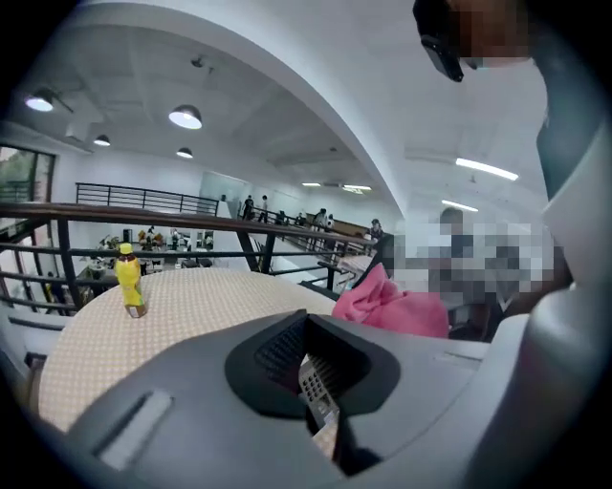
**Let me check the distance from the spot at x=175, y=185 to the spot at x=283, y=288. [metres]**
The distance from the spot at x=175, y=185 to the spot at x=283, y=288 is 6.957 metres.

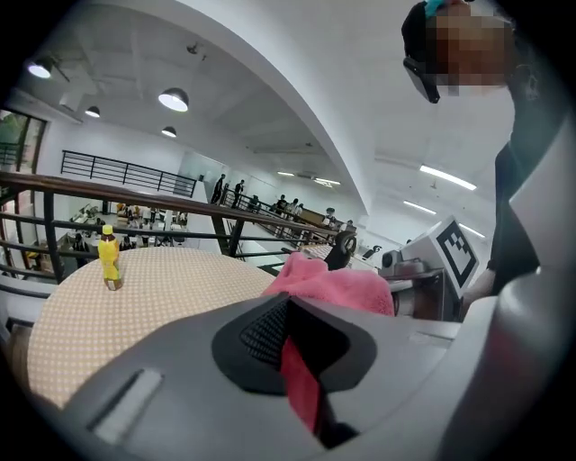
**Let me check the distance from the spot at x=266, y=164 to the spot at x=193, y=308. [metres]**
The distance from the spot at x=266, y=164 to the spot at x=193, y=308 is 7.871 metres.

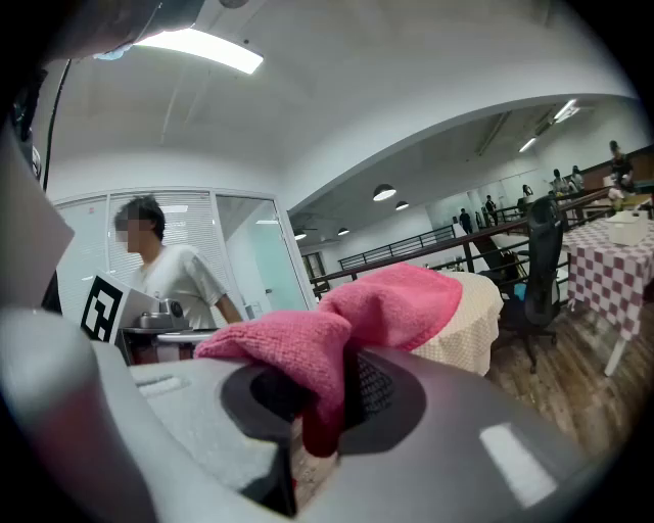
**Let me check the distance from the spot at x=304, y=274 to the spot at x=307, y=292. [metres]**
The distance from the spot at x=304, y=274 to the spot at x=307, y=292 is 0.312 metres.

